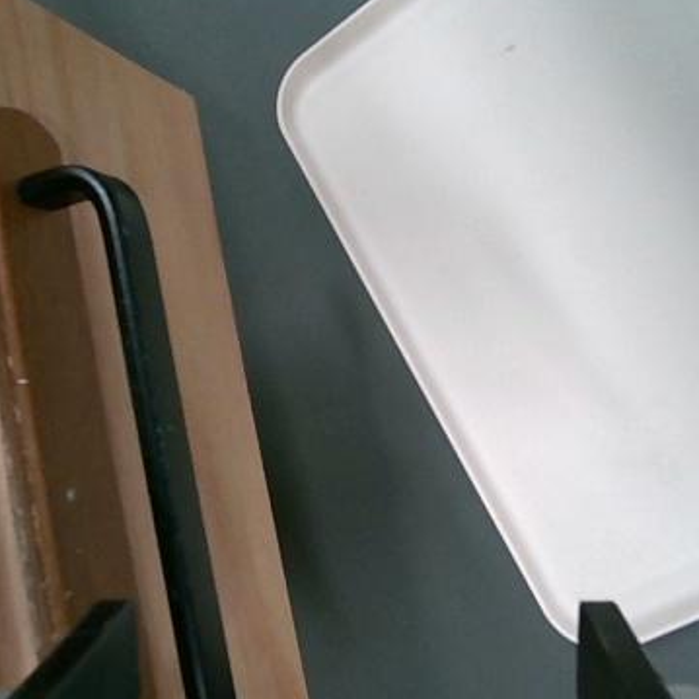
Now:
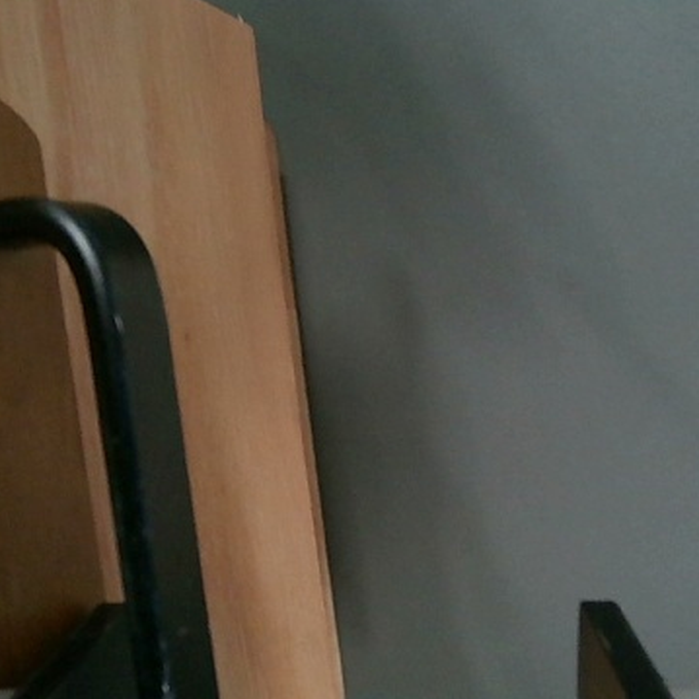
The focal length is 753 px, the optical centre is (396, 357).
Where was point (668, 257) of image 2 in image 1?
[284, 322]
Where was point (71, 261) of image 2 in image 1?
moved
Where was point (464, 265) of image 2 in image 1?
hidden
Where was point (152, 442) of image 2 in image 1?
moved
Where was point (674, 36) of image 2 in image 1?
[270, 168]
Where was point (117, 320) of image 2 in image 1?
moved
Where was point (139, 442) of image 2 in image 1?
moved
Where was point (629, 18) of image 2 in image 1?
[242, 158]
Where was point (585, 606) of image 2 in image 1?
on the gripper
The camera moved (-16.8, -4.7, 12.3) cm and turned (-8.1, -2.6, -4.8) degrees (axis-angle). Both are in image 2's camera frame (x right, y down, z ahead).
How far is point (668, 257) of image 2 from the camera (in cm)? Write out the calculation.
In image 1: (284, 322)
Lens distortion: small
With the camera's turn undone = (284, 322) rotated by (8.1, 2.6, 4.8) degrees = (325, 206)
Shift in x = 325 - 668 = -343 px
Pixels from centre = 325 - 396 = -71 px
Depth = (focal length × move right - pixels from centre × move ahead) / shift = (753 × (-16.8) - (-71) × 12.3) / (-343) = (-12650.4 - (-873.3)) / (-343) = -11777.1 / (-343) = 34.3 cm
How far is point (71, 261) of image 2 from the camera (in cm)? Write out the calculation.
In image 1: it moved, so can't triangulate
Depth ≈ 12.1 cm
